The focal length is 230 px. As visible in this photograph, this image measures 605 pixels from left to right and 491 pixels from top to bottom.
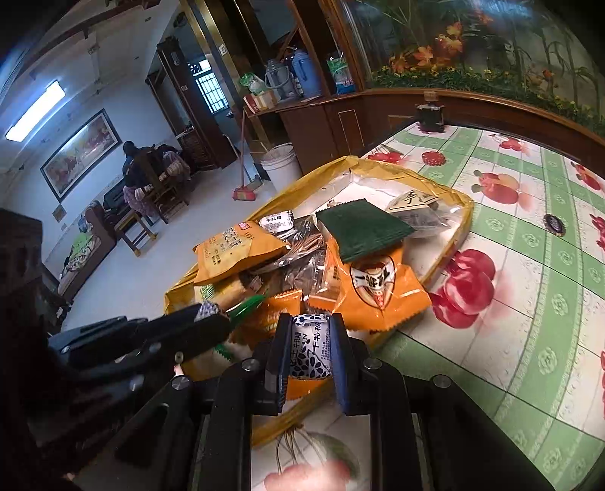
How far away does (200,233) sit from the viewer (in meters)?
2.04

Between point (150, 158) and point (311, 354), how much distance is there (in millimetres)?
3116

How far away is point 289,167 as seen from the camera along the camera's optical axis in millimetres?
1743

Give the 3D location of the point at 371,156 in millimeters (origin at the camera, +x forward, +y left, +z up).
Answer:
(356, -105, 175)

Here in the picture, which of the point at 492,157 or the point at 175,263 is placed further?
the point at 175,263

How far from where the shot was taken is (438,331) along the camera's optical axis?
0.501 ft

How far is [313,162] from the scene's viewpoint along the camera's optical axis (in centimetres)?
156.3

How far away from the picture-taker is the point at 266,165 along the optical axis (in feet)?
5.79

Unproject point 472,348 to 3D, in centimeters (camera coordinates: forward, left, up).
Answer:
(13.3, -12.2, -6.6)

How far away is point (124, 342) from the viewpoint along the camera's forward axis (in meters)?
0.11

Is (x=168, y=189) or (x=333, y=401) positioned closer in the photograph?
(x=333, y=401)

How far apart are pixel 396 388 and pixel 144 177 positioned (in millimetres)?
3211

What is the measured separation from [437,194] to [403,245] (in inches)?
4.76

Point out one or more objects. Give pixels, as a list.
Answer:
- desk (529, 302)

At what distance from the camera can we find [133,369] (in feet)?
0.22

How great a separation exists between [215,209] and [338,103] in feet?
5.59

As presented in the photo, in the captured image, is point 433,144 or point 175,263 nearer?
point 433,144

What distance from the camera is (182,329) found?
0.340ft
